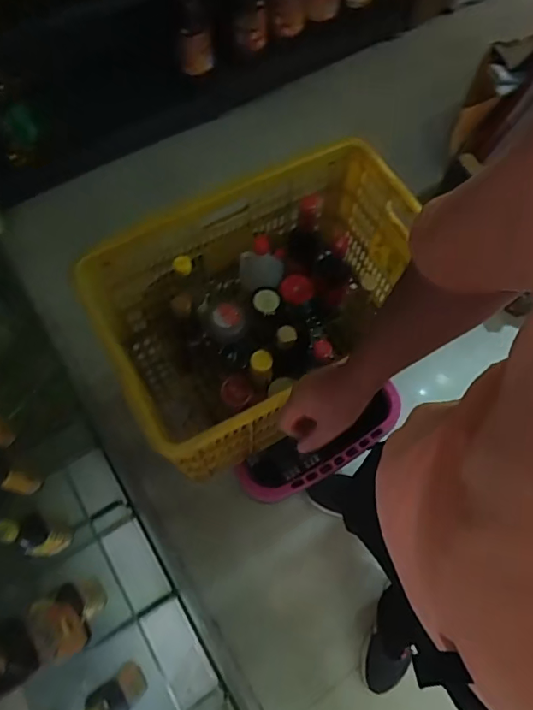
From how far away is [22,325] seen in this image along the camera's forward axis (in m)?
1.103

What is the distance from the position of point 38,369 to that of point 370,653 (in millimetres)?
1051

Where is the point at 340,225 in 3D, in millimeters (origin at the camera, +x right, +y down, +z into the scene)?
(152, -268, 1007)

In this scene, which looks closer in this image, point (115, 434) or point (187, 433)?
point (187, 433)

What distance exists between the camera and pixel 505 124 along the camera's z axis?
4.448 ft

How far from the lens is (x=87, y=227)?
190.8 centimetres

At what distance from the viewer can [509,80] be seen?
153.3 centimetres

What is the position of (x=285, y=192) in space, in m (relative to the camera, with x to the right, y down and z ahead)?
(0.034, -0.292, 0.873)

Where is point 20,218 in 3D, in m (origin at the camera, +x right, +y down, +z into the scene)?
(-0.883, -0.489, 1.756)

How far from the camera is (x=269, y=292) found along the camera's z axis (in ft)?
3.032

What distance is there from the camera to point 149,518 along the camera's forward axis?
1.310 m

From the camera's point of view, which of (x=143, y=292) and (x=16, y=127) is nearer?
(x=143, y=292)

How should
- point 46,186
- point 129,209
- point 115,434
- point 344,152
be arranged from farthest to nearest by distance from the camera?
point 129,209, point 46,186, point 115,434, point 344,152

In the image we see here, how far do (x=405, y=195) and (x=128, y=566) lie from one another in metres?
0.930

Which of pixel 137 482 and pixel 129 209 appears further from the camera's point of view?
pixel 129 209

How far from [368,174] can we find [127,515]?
2.828 ft

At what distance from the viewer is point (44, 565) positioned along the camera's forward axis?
1.013 meters

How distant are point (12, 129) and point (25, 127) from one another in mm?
41

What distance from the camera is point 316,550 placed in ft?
4.555

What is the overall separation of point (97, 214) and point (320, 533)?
1.425 meters

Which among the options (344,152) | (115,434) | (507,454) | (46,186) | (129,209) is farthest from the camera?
(129,209)

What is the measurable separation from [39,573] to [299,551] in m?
0.681

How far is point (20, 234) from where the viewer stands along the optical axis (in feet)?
5.804
